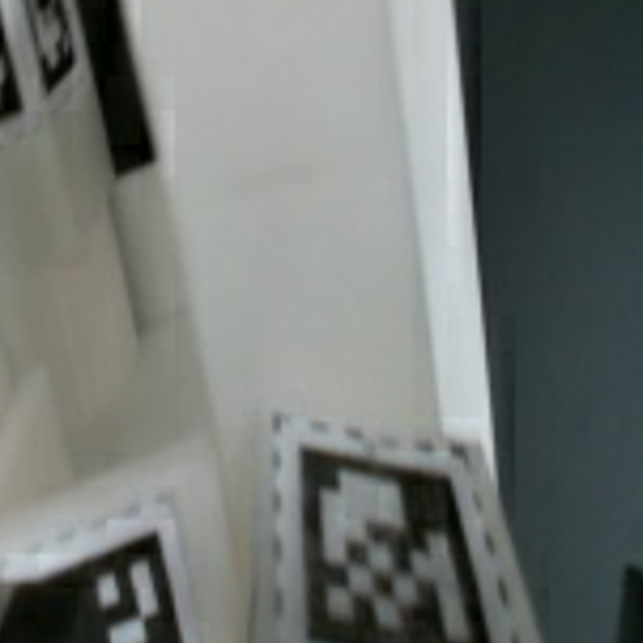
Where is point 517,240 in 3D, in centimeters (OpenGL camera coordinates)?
(5.6, 1.3, -19.1)

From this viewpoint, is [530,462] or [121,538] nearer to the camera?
[121,538]

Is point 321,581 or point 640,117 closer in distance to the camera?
point 321,581

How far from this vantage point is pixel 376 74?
0.077 metres

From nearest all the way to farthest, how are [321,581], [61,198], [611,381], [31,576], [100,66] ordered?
[321,581] < [31,576] < [61,198] < [100,66] < [611,381]

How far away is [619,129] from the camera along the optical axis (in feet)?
0.607

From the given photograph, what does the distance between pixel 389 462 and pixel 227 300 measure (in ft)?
0.077

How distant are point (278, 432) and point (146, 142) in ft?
0.353

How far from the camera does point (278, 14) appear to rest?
7.5 cm

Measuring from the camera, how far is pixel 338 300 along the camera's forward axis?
3.36 inches

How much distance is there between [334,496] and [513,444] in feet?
0.451

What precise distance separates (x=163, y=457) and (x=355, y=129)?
0.039m

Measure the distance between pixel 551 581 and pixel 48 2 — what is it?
6.86 inches

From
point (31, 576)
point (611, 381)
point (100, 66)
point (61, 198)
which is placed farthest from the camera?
point (611, 381)

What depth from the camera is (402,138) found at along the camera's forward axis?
0.262 ft

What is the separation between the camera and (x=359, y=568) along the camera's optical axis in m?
0.074

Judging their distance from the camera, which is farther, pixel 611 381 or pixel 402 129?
pixel 611 381

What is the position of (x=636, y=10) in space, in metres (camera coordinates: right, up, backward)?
(0.083, 0.046, -0.178)

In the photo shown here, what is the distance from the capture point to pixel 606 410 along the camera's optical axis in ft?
0.673

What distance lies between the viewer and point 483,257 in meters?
0.191

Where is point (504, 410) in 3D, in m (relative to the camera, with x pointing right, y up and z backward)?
(0.055, -0.015, -0.203)

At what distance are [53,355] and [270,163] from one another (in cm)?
9.2

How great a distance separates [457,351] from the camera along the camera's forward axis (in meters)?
0.166
